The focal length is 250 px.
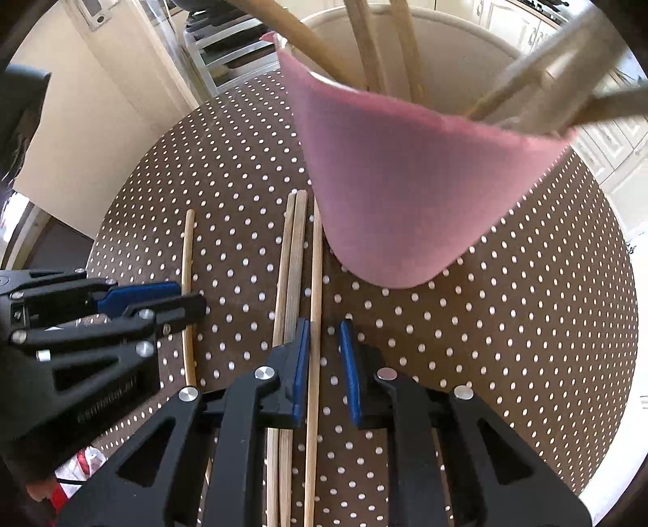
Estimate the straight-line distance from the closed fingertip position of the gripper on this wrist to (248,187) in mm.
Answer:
99

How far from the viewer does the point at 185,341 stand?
117 mm

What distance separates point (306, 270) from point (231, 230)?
0.052 metres

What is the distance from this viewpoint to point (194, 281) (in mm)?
130

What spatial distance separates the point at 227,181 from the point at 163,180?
6.7 centimetres

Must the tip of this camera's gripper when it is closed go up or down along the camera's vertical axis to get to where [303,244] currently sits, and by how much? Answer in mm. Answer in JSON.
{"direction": "up", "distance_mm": 47}

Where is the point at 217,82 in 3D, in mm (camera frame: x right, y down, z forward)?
(-315, -537, 546)

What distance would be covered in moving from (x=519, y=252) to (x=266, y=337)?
152mm

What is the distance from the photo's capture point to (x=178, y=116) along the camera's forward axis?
24.3 cm

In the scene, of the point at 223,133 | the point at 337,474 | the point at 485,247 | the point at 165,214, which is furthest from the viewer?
the point at 223,133

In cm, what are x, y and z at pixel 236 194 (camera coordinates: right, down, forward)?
(-5.5, -4.4, 14.6)

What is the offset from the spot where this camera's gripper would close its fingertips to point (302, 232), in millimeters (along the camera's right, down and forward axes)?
(-12, -53, 2)

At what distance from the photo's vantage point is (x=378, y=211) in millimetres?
63

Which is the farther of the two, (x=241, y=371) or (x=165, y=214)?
(x=165, y=214)

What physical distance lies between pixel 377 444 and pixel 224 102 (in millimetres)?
282

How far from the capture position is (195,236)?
0.139m

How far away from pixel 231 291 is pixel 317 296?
0.153 ft

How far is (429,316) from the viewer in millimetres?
113

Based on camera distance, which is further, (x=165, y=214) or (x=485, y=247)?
(x=165, y=214)

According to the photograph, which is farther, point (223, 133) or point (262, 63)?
point (262, 63)

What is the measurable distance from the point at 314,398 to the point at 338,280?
0.192ft

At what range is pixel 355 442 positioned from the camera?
96 mm

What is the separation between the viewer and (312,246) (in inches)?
5.12

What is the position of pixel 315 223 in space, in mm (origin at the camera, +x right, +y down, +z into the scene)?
(-5, -22, 133)

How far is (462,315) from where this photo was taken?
0.110 meters

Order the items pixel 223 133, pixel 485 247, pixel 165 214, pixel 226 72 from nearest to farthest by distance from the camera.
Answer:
1. pixel 485 247
2. pixel 165 214
3. pixel 223 133
4. pixel 226 72

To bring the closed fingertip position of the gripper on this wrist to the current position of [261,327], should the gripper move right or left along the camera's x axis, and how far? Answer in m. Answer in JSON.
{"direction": "left", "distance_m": 0.032}
